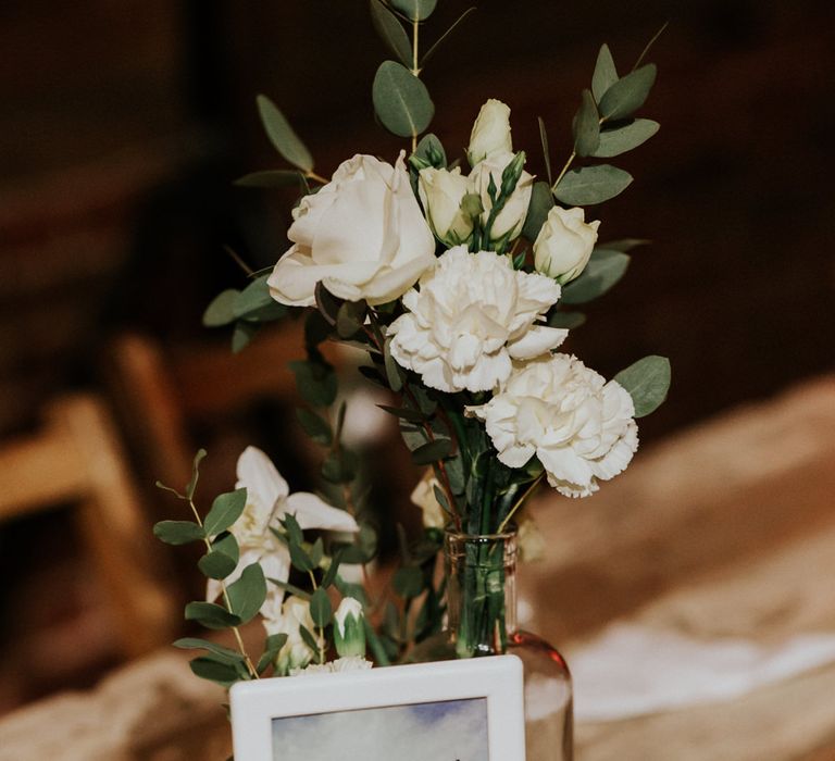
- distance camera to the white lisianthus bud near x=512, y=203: 66 cm
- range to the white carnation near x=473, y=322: 63 cm
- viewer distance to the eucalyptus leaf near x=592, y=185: 71 cm
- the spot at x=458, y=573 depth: 70 cm
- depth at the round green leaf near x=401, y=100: 70 cm
